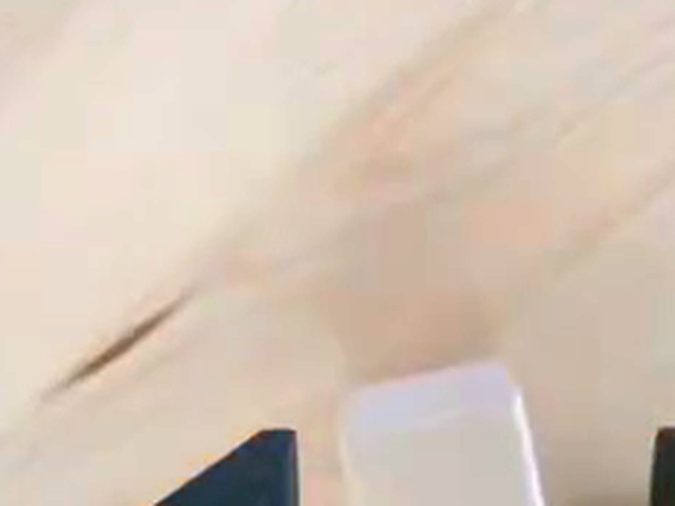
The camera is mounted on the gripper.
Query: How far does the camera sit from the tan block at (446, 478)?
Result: That's 16.6cm.
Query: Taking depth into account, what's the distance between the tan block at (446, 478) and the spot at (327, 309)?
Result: It comes to 3.9cm.
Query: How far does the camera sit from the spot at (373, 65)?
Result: Approximately 17.6cm.
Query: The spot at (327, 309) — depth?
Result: Its depth is about 18.1cm.
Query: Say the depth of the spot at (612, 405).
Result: Maybe 18.2cm.
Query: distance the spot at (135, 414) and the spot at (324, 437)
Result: Best guess: 3.7cm.
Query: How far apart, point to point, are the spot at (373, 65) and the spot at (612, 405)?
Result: Roughly 8.0cm in a straight line.
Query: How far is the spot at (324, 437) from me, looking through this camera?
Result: About 18.4cm from the camera.
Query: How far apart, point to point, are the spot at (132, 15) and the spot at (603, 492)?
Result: approx 12.9cm
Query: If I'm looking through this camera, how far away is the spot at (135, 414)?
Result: 18.4cm or so.
